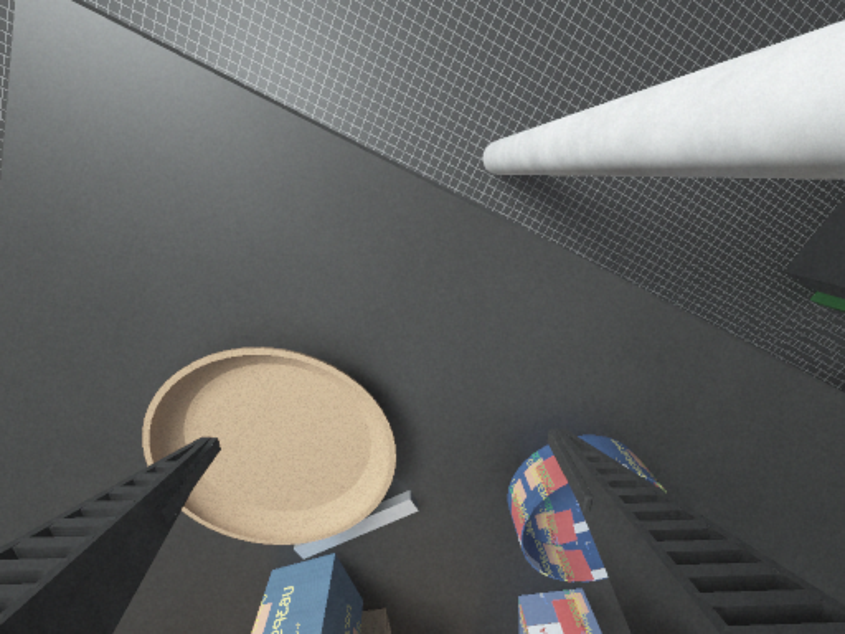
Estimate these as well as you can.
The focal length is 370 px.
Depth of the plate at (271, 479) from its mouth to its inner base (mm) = 13
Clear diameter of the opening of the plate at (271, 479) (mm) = 149
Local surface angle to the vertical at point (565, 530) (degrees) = 90
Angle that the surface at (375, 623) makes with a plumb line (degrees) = 0
